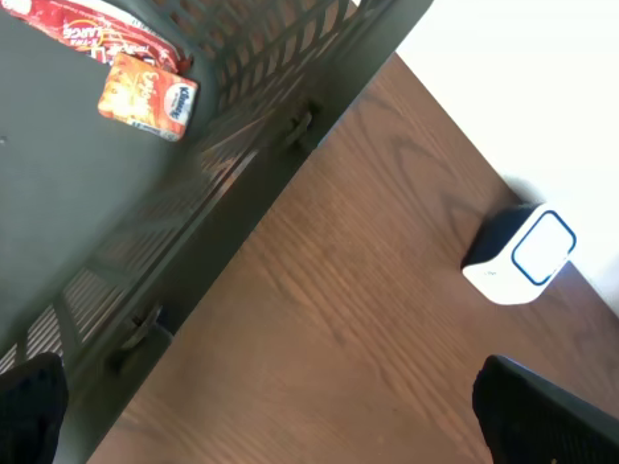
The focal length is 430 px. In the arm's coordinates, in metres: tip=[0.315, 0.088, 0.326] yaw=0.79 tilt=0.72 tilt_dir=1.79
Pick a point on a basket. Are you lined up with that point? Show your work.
Basket: at (45, 228)
Spot straight below the gripper: (112, 305)
Error right in the picture ≈ -0.057 m
Error up in the picture ≈ 0.065 m
Picture right, in the arm's axes = (cos(yaw), sin(yaw)) = (cos(0.79), sin(0.79)) = (0.704, 0.710)
Picture up, in the arm's axes = (-sin(yaw), cos(yaw)) = (-0.710, 0.704)
Move = error right · picture right + error up · picture up = -0.057 · (0.704, 0.710) + 0.065 · (-0.710, 0.704) = (-0.086, 0.005) m
Goal = tip + move = (0.315, 0.088) + (-0.086, 0.005) = (0.229, 0.093) m
Length of the move = √((-0.086)² + 0.005²) = 0.086 m
Lined up (within 0.02 m)? 0.086 ≥ 0.02, so no
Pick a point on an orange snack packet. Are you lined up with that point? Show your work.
Orange snack packet: at (148, 95)
Spot straight below the gripper: (112, 305)
Error right in the picture ≈ 0.015 m
Error up in the picture ≈ 0.178 m
Picture right, in the arm's axes = (cos(yaw), sin(yaw)) = (cos(0.79), sin(0.79)) = (0.704, 0.710)
Picture up, in the arm's axes = (-sin(yaw), cos(yaw)) = (-0.710, 0.704)
Move = error right · picture right + error up · picture up = 0.015 · (0.704, 0.710) + 0.178 · (-0.710, 0.704) = (-0.116, 0.136) m
Goal = tip + move = (0.315, 0.088) + (-0.116, 0.136) = (0.199, 0.224) m
Length of the move = √((-0.116)² + 0.136²) = 0.179 m
Lined up (within 0.02 m)? 0.179 ≥ 0.02, so no
